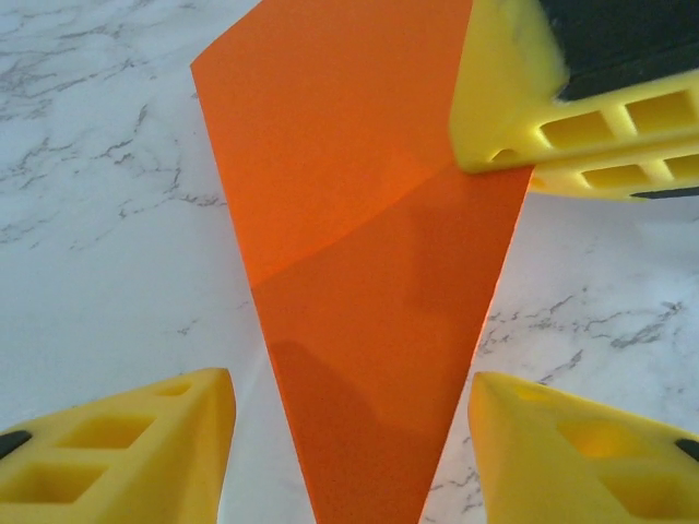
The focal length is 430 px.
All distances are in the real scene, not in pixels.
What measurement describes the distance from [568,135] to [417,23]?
65 mm

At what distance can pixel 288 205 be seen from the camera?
11.7cm

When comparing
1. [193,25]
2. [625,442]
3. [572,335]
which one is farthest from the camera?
[193,25]

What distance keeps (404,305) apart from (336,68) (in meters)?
0.076

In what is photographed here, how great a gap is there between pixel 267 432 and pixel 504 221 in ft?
0.292

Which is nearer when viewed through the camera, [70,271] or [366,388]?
[366,388]

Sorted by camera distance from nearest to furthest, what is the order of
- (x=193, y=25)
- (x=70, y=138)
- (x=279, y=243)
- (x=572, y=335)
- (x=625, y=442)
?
(x=625, y=442), (x=279, y=243), (x=572, y=335), (x=70, y=138), (x=193, y=25)

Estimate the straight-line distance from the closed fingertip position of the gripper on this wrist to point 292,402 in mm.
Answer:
15

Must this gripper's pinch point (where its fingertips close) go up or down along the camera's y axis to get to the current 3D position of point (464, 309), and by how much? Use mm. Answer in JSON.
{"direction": "up", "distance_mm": 20}

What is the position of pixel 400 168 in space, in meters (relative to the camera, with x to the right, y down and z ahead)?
(0.013, -0.022, 0.104)

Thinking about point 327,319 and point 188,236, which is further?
point 188,236

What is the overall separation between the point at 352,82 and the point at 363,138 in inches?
0.79

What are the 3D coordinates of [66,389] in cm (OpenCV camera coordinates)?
(-8.6, 3.9, 12.9)

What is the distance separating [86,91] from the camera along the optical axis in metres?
0.176

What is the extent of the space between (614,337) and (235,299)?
122 millimetres

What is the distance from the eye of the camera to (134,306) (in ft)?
0.457

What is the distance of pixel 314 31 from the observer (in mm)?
136

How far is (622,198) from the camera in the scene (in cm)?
8.9

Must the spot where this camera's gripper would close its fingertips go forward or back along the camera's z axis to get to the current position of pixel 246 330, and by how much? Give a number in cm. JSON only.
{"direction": "forward", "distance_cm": 4.1}

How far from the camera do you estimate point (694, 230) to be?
0.150m

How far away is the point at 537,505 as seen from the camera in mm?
62

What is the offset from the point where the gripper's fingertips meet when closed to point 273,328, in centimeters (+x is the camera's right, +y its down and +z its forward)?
(-1.9, -1.3, 1.0)

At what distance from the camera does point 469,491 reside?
0.118 meters

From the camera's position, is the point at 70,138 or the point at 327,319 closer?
the point at 327,319

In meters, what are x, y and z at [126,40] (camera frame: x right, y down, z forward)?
(-0.098, -0.097, 0.188)

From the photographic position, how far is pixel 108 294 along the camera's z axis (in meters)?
0.141

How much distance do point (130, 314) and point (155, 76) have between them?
10.4 cm
